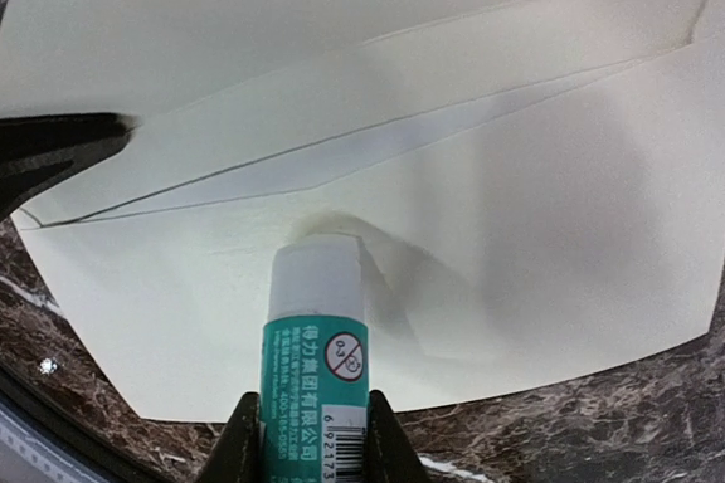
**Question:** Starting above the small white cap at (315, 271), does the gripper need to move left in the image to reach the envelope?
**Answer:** no

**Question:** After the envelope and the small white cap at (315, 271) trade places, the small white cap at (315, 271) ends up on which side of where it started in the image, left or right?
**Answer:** right

